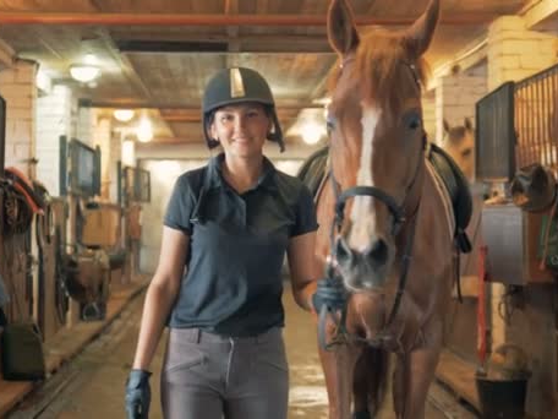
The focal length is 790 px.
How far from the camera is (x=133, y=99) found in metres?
10.9

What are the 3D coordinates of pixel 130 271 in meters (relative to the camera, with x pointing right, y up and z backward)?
(-2.79, -1.16, -14.86)

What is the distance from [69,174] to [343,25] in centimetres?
689

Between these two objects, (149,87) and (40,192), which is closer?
(40,192)

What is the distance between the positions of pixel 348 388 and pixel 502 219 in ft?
8.21

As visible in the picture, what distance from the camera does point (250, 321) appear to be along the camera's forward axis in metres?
2.04

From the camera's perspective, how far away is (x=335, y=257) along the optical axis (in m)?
2.31

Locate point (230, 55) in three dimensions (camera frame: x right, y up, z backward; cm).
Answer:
(-48, 153, -790)

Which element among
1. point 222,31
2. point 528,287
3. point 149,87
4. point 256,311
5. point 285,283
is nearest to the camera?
point 256,311

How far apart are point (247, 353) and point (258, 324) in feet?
0.27

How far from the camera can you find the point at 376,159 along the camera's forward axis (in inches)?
93.7

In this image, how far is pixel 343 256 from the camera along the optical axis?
2274 millimetres

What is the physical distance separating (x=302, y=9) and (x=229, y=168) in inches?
159

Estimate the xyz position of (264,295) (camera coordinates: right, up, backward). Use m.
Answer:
(-0.04, -0.23, -2.08)

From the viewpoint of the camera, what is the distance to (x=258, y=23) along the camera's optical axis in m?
6.02

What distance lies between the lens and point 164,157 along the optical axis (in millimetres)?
18308

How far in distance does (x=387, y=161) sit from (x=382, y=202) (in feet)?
0.49

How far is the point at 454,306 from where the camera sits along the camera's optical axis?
7.45m

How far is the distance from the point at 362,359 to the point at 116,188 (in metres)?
10.8

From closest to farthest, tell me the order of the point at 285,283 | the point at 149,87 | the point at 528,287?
the point at 528,287, the point at 149,87, the point at 285,283

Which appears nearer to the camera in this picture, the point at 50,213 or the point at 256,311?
the point at 256,311

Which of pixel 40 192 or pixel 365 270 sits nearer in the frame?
pixel 365 270

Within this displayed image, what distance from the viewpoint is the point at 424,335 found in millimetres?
3102
